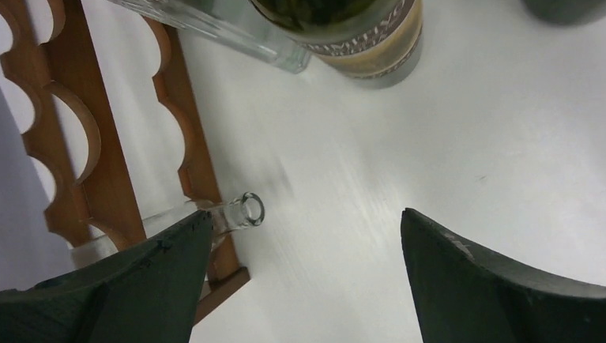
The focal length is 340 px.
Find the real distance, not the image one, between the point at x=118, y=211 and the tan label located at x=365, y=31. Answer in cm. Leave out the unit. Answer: 21.2
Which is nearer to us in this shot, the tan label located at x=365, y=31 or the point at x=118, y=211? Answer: tan label located at x=365, y=31
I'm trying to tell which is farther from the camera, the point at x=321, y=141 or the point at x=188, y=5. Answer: point at x=321, y=141
